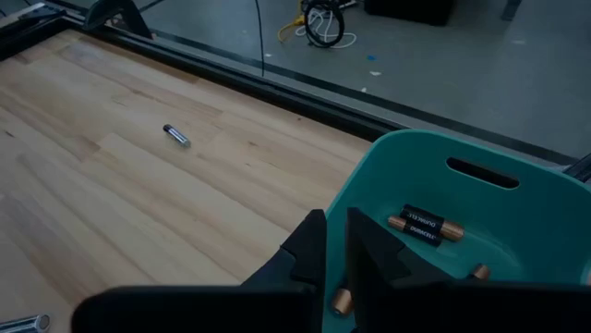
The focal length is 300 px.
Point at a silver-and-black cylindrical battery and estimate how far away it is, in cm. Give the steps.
Pixel: (397, 222)
Endpoints: (389, 219), (440, 242)
Apparent size = √((440 − 389)² + (242 − 219)²) = 56 px
Actual size ≈ 4.3 cm
Depth = focal length × actual size / apparent size = 300 × 4.3 / 56 = 23.0 cm
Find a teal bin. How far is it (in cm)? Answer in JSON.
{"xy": [524, 221], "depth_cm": 21.2}
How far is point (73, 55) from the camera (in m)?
0.49
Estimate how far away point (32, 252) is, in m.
0.27
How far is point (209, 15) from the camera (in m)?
2.49
